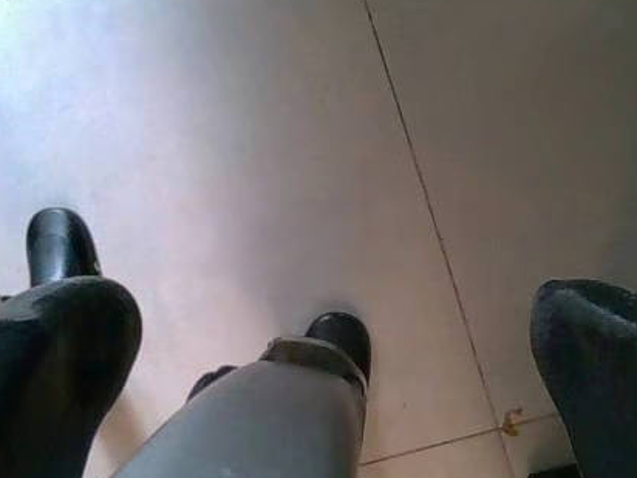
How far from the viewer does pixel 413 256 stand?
2.057ft

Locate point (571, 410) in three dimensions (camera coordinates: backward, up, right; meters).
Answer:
(-0.092, -0.025, 0.037)

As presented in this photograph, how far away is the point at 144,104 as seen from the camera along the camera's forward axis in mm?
632

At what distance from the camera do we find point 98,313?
0.09 metres

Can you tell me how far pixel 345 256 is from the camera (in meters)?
0.63

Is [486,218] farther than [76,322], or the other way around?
[486,218]

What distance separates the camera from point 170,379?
645 millimetres

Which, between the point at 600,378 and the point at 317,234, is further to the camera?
the point at 317,234

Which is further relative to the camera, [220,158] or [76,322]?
[220,158]

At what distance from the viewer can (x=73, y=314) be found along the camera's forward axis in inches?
3.16

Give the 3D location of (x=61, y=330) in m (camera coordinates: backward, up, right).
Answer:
(-0.076, -0.011, -0.032)

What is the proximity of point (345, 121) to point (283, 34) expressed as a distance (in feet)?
0.34

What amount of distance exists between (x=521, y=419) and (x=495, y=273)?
0.15 m

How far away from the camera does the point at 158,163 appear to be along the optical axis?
635mm

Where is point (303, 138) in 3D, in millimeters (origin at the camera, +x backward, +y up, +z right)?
(-618, 98, -15)

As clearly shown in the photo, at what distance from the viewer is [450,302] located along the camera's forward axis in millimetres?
627

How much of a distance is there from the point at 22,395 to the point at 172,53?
0.61 metres

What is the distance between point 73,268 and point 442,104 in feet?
1.27

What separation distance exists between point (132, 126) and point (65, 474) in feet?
1.96

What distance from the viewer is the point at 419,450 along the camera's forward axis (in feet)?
2.09

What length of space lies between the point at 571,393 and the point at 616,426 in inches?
0.47
